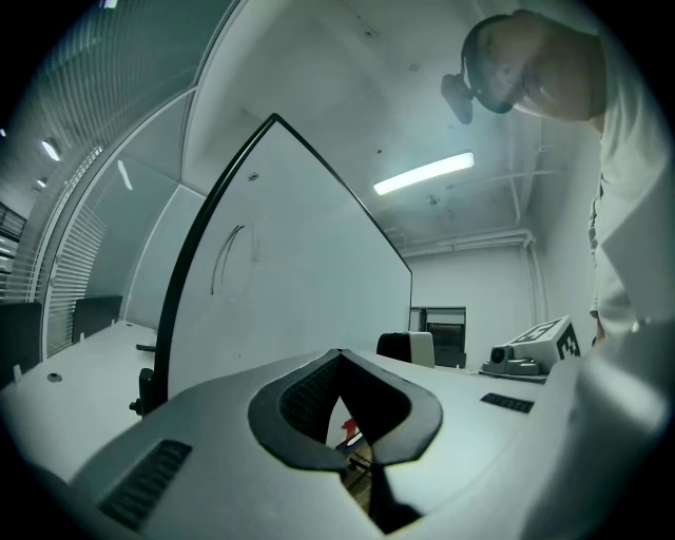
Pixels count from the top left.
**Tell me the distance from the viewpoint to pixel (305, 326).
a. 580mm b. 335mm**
b.

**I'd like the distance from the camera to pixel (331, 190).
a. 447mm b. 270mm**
a.

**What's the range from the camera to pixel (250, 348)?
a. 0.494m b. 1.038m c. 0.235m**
c.

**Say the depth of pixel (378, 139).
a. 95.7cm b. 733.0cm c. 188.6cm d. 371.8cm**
c.

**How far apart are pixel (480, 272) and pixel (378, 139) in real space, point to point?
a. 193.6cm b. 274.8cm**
b.

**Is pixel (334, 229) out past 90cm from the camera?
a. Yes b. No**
b.

